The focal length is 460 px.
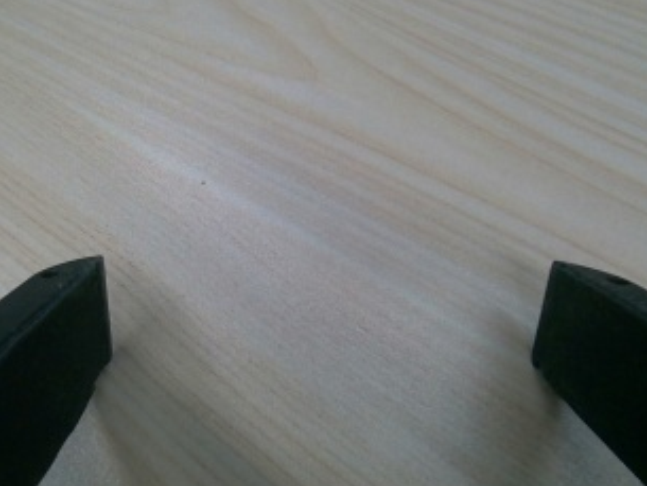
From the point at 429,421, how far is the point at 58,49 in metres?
0.146

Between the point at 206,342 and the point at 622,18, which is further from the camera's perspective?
the point at 622,18

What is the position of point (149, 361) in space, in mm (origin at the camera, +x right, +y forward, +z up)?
(-37, 95, -25)

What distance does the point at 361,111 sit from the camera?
131 millimetres

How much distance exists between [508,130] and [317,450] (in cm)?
9.8

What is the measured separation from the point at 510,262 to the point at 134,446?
92 millimetres

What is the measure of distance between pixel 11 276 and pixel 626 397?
0.397 feet

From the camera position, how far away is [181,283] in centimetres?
10.4

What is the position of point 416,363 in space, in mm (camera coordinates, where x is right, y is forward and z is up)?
(19, 100, -26)

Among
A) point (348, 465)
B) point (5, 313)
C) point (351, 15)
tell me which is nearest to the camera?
point (5, 313)

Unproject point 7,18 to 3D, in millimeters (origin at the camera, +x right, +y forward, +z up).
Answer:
(-103, 139, 73)

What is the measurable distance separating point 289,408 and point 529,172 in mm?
86

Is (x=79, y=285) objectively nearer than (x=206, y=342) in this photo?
Yes

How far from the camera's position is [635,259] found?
117 mm

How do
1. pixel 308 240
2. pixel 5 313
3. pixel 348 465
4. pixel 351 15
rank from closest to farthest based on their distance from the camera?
pixel 5 313 → pixel 348 465 → pixel 308 240 → pixel 351 15

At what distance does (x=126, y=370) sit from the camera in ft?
0.307

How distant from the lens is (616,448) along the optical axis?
7.4 centimetres

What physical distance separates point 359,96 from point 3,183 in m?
0.100

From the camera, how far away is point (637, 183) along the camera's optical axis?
12.7cm

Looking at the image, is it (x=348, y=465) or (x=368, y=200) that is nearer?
(x=348, y=465)

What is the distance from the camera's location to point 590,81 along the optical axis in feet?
0.470

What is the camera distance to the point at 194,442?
8.9 cm

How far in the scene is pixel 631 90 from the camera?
143mm
